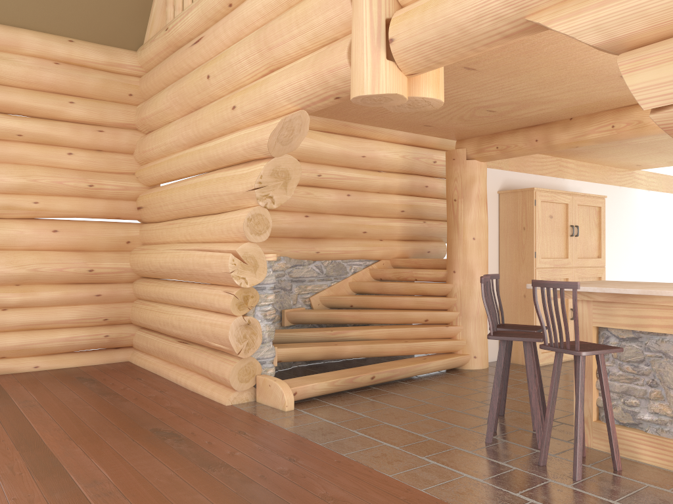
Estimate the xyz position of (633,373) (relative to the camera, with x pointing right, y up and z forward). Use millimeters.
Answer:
(2198, -898, 4316)

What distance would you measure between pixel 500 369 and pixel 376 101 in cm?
231

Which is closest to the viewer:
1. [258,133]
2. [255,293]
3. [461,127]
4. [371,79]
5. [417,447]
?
[371,79]

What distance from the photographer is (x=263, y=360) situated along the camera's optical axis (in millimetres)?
6060

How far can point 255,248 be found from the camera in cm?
591

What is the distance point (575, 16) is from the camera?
286 cm

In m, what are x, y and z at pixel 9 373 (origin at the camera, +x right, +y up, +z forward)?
(-4.11, -1.53, 7.33)

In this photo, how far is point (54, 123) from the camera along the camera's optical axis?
298 inches

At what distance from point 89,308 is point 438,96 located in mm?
5823

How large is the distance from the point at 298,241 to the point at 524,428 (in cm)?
386

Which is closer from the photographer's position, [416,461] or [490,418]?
[416,461]

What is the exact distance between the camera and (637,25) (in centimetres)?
265

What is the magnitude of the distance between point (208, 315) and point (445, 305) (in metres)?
3.22

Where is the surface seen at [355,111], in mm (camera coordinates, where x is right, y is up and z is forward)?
(207, 1507, 6231)

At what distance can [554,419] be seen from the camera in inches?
209

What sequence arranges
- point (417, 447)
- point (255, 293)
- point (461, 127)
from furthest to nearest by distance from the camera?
point (461, 127)
point (255, 293)
point (417, 447)

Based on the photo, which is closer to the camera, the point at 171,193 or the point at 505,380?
the point at 505,380

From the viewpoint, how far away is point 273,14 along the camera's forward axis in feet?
17.7

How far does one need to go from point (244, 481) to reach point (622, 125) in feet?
16.6

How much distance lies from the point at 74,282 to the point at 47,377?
52.7 inches

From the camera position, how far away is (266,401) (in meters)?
5.79

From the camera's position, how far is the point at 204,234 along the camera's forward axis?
21.5ft

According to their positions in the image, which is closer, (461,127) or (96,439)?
(96,439)
